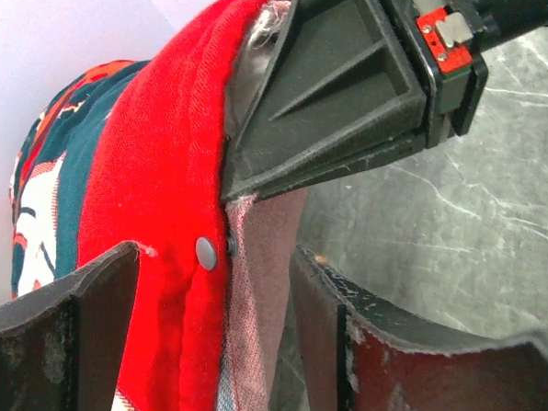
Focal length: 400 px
Question: Along the optical axis, what's the offset from pixel column 25, row 405 to pixel column 406, row 58? Use centimetres. Answer in a sentence.
Answer: It's 6.5 centimetres deeper.

Question: Along the optical axis, what's the offset from pixel column 212, row 133 to pixel column 96, row 236? Use centimetres. Answer in a sentence.
Answer: It's 2.5 centimetres deeper.

Question: Along the optical axis, what's the offset from pixel column 404, row 53 to pixel column 468, row 250? Use centimetres. Answer in a sentence.
Answer: It's 24.1 centimetres deeper.

